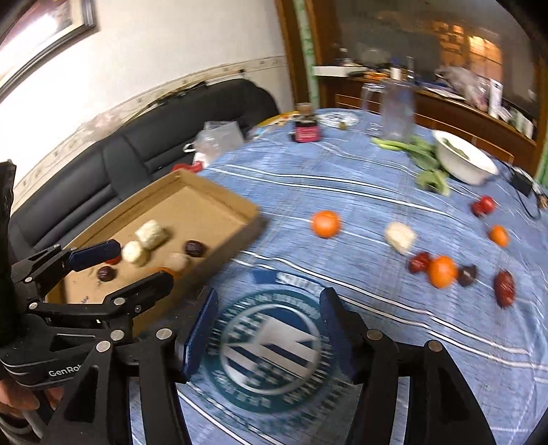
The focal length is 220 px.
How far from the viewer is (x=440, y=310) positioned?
0.506 feet

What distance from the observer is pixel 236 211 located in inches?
11.24

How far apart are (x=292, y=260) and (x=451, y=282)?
184mm

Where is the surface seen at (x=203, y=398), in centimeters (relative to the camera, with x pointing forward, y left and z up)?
(13.0, 5.8, -14.6)

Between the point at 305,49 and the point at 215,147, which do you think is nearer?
the point at 215,147

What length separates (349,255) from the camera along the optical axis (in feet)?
0.738

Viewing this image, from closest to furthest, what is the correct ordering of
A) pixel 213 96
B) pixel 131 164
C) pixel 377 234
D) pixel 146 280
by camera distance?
1. pixel 146 280
2. pixel 377 234
3. pixel 131 164
4. pixel 213 96

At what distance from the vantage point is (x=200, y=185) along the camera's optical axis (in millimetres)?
324

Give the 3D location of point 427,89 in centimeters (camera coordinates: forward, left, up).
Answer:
(65.5, -68.6, 60.6)

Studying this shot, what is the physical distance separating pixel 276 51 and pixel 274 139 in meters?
1.401

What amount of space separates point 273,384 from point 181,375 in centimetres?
11.5

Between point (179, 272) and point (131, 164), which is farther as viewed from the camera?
point (131, 164)

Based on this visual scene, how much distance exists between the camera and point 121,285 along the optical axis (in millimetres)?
214

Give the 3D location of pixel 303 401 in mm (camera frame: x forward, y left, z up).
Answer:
(124, -24, -136)

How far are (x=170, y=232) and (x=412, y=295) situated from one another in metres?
0.305

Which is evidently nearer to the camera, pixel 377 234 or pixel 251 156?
pixel 377 234

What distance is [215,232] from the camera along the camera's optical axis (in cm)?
27.5

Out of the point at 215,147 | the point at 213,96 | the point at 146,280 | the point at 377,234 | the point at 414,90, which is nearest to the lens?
the point at 146,280

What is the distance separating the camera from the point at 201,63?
105.5 centimetres

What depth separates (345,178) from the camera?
0.995ft

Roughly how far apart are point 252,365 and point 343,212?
0.212m

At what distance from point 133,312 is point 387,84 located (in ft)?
1.670

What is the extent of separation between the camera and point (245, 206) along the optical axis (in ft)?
0.855
